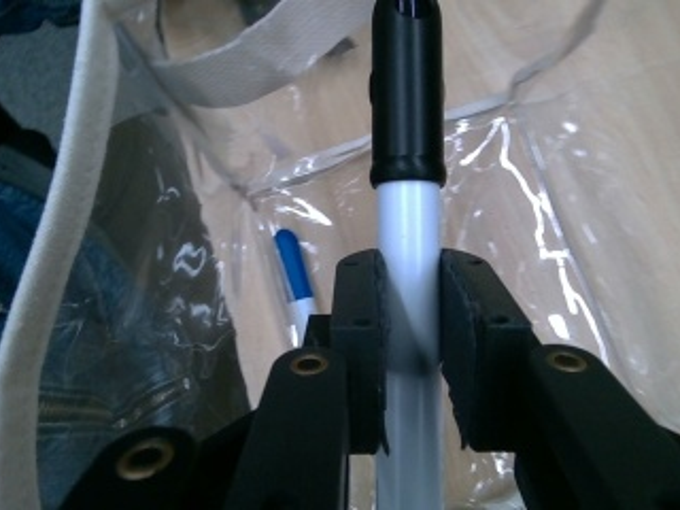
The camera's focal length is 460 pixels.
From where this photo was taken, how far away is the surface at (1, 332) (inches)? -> Maybe 9.7 inches.
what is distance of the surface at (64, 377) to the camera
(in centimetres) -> That's 26.5 centimetres.
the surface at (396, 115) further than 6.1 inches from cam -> no
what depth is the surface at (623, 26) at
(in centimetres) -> 31.9 centimetres from the camera.
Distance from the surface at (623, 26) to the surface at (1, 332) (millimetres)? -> Straight line: 437 millimetres.
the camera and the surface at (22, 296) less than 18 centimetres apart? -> yes
